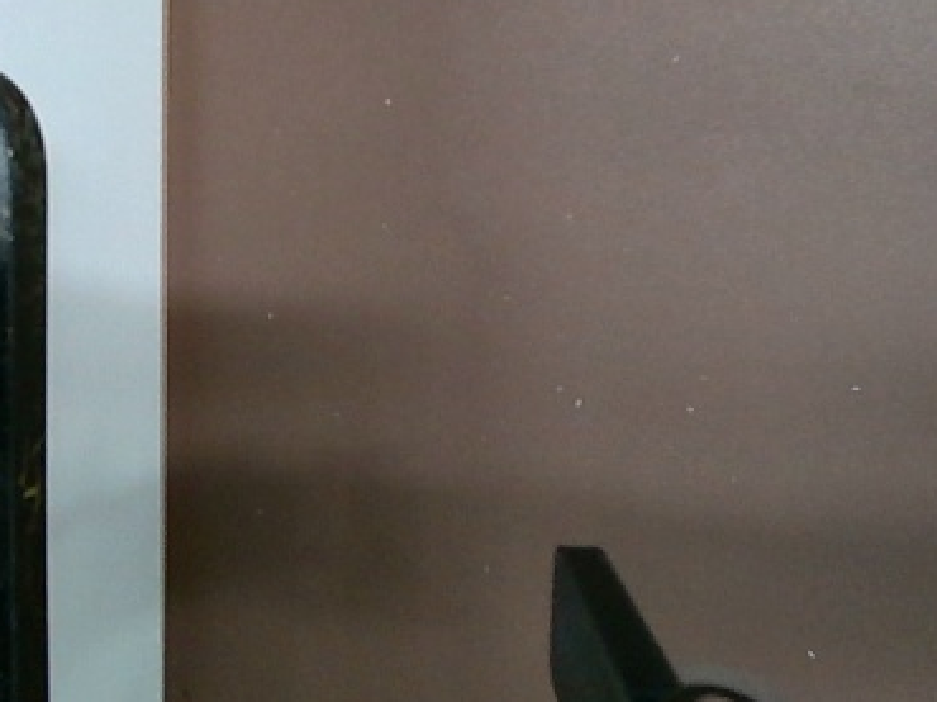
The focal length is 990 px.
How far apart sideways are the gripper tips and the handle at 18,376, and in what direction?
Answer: left 4.1 cm
